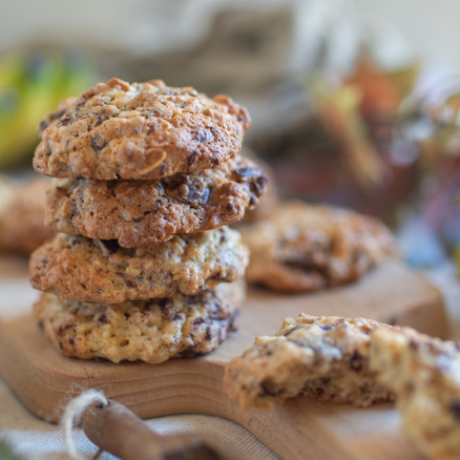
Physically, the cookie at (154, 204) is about 0.07 metres in length.
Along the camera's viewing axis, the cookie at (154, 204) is 0.27 metres out.
